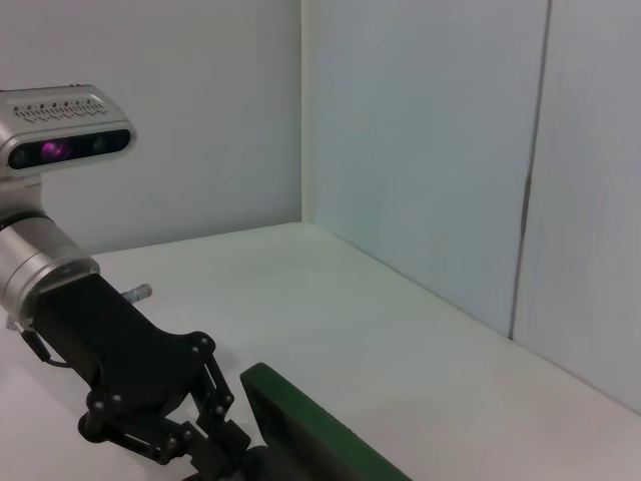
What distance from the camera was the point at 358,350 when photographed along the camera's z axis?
539 mm

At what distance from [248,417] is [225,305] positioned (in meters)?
0.18

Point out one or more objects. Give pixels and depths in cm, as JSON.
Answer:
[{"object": "case", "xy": [311, 432], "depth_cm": 33.4}]

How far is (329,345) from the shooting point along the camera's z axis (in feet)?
1.79

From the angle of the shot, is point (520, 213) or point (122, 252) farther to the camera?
point (122, 252)

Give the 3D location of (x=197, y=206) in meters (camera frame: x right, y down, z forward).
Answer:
(-0.167, -0.045, 0.781)

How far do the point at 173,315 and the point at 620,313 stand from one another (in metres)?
0.39

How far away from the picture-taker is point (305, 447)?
1.117 ft

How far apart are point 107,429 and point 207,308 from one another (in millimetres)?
315

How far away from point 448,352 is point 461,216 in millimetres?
129

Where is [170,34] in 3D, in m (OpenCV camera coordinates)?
(-0.176, -0.234, 0.689)

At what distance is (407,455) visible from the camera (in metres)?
0.42

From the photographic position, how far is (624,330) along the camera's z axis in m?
0.46

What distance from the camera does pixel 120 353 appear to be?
29.5cm

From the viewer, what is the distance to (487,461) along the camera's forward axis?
414 millimetres

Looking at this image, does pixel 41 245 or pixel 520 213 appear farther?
pixel 520 213

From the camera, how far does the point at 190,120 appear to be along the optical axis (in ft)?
2.42

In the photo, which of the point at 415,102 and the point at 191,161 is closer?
the point at 415,102
